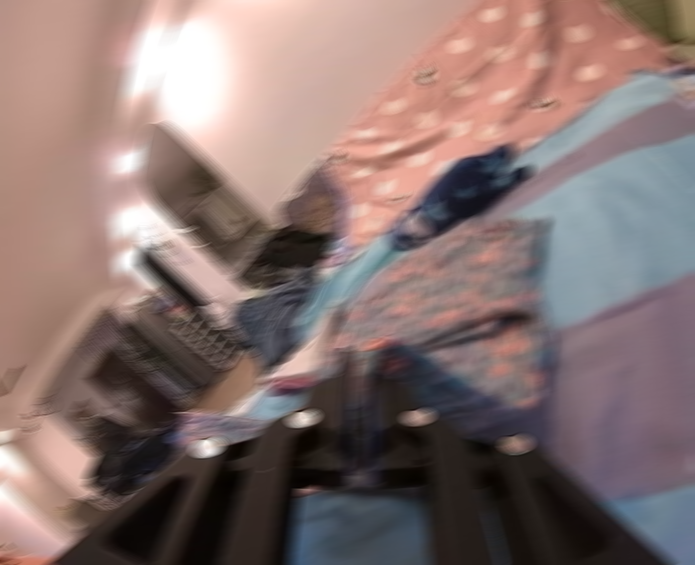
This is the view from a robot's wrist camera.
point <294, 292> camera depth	4.1 feet.
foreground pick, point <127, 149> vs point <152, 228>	Point <127, 149>.
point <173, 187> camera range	11.7 feet.
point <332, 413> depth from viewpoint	0.3 feet.
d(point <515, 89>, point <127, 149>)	9.9 feet.
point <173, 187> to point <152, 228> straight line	2.4 feet.
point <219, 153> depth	6.5 feet.
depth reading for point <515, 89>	2.5 feet.
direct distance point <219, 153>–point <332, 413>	7.6 feet.
